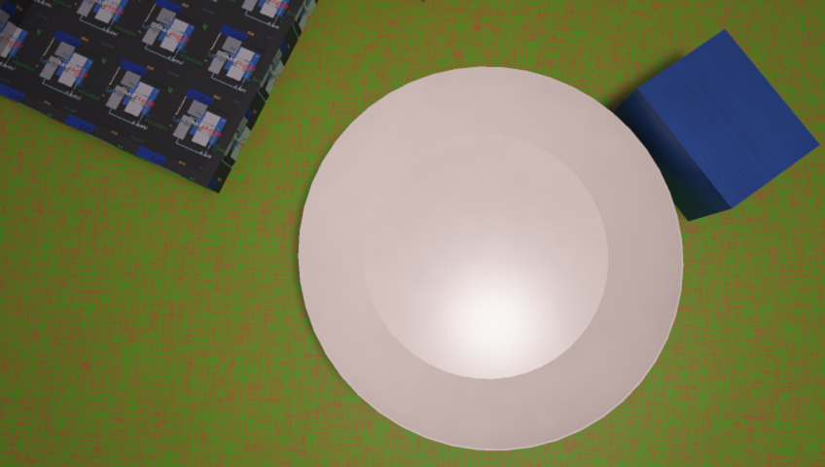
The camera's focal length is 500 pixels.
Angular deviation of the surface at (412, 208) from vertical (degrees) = 90°
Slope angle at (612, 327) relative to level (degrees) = 29°
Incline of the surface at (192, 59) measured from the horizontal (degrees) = 0°
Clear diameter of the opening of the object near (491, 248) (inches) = 10 inches
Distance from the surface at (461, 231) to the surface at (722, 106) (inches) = 8 inches
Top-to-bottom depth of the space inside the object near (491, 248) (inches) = 1 inch
